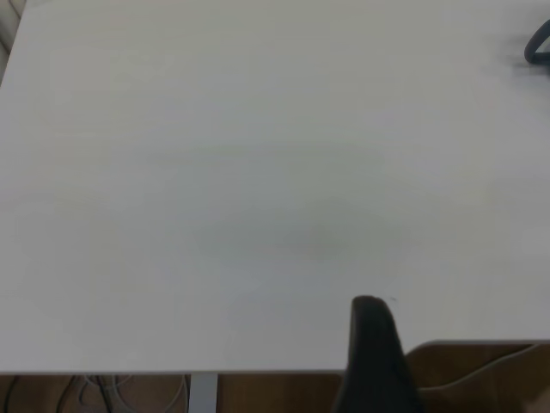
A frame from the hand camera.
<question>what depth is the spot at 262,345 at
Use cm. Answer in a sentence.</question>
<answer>Judging by eye, the spot at 262,345 is 45.2 centimeters from the camera.</answer>
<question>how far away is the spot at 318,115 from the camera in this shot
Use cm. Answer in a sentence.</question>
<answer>From the viewpoint of this photo, the spot at 318,115 is 55.5 centimeters away.</answer>
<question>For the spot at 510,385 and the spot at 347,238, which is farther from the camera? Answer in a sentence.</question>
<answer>Depth comparison of the spot at 510,385 and the spot at 347,238: the farther is the spot at 510,385.</answer>
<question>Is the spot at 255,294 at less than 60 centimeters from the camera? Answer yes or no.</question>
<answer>Yes</answer>
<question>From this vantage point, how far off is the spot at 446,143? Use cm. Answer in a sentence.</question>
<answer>The z-distance from the camera to the spot at 446,143 is 53.4 centimeters.</answer>
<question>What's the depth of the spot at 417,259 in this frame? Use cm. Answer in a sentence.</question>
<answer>The camera sees the spot at 417,259 at a depth of 48.1 centimeters.</answer>
